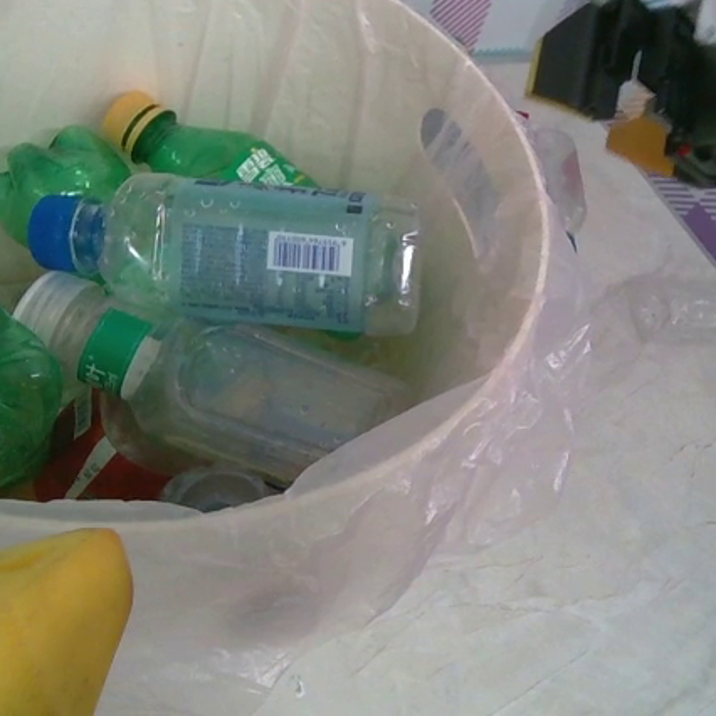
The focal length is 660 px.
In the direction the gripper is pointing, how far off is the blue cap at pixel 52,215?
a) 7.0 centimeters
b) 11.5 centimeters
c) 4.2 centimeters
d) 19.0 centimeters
d
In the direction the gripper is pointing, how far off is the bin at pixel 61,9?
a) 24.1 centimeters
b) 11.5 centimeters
a
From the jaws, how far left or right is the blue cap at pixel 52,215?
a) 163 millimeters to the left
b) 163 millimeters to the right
a
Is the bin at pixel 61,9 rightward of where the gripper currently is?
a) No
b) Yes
a
